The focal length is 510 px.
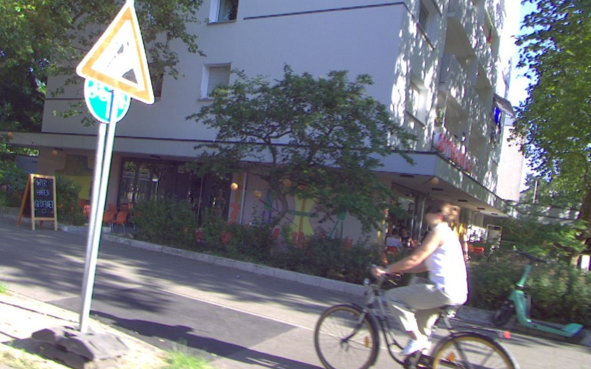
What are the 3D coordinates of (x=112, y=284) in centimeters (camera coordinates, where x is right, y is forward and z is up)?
(-271, 731, -143)

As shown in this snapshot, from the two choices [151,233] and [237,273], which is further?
[151,233]

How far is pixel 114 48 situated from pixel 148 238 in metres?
8.30

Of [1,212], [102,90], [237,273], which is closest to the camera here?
[102,90]

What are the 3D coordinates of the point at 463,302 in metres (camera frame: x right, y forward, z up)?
(1.33, 4.19, -0.91)

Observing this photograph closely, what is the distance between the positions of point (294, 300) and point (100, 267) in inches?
136

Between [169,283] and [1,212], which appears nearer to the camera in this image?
[169,283]

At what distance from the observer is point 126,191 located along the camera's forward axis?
20886 millimetres

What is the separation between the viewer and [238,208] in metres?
17.8

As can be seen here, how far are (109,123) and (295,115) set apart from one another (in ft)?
17.8

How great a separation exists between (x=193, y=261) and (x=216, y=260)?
1.68 feet

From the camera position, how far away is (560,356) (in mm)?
6710

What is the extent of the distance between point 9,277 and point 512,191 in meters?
64.1

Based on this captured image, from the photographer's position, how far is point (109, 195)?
20674mm

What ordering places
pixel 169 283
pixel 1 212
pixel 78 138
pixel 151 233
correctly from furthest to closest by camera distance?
pixel 78 138 → pixel 1 212 → pixel 151 233 → pixel 169 283

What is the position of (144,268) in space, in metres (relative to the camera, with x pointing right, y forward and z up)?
(-2.76, 9.05, -1.48)

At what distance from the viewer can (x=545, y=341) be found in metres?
7.63

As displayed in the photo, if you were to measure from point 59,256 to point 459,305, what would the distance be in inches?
300

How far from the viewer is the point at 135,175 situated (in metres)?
21.3

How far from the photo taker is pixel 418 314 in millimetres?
4279

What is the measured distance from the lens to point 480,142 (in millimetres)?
29645

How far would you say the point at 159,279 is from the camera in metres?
8.26

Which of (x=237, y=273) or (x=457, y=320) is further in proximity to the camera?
(x=237, y=273)
